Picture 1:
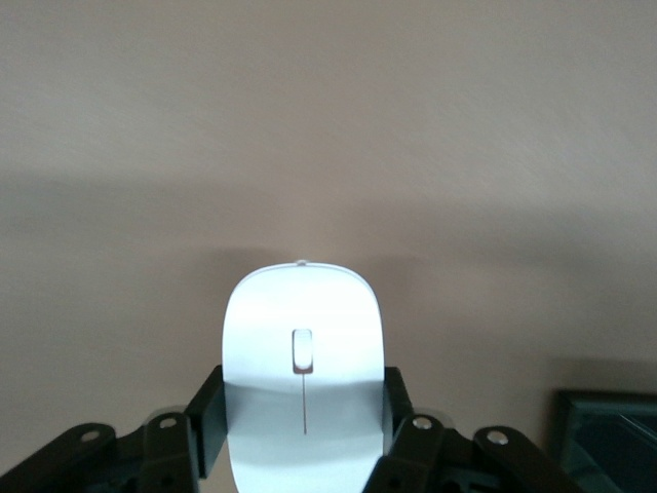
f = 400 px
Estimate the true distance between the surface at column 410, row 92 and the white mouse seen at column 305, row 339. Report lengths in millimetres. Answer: About 129 millimeters.
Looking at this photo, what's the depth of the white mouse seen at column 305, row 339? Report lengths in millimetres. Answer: I'd say 140 millimeters.
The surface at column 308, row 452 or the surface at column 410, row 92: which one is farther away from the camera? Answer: The surface at column 410, row 92 is farther.
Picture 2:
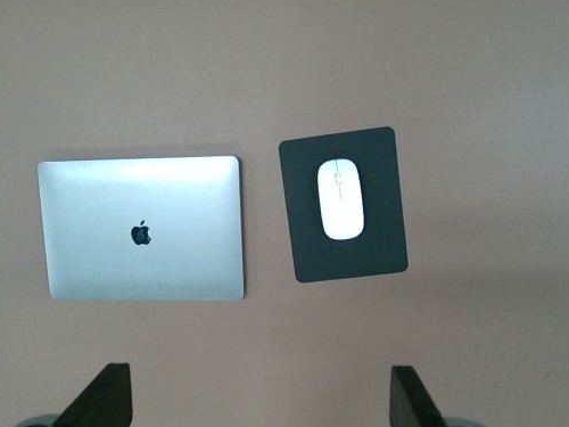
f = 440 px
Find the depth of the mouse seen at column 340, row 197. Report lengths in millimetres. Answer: Approximately 612 millimeters.
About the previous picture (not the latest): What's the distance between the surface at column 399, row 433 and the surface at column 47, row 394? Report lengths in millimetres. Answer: 203 millimeters
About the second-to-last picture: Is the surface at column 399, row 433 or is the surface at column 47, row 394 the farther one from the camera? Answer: The surface at column 47, row 394 is further.
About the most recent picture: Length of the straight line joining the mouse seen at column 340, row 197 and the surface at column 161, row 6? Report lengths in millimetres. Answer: 370 millimeters or so.
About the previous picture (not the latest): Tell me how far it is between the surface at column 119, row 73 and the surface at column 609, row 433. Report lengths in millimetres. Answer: That's roughly 312 millimeters.
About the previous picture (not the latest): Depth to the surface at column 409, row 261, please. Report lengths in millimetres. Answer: Looks like 206 millimeters.
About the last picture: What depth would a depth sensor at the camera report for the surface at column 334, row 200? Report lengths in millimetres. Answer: Approximately 613 millimeters.
